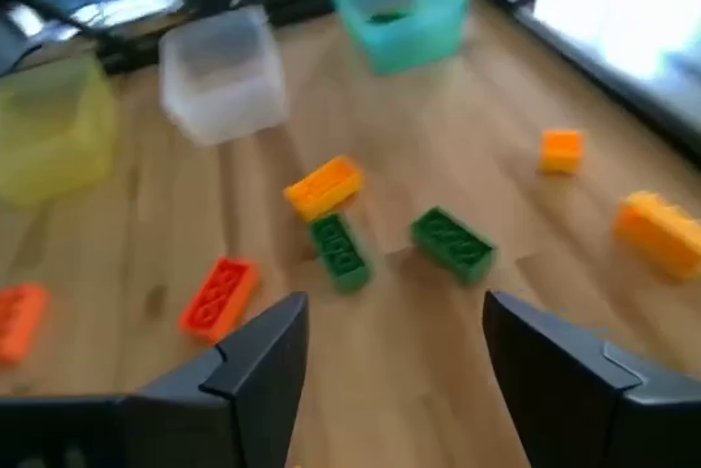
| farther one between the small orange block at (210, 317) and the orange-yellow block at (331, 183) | The orange-yellow block |
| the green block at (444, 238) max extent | 2.6 in |
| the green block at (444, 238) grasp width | 1.4 in |
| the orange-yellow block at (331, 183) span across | 1.5 in |
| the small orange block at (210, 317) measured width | 1.5 in |
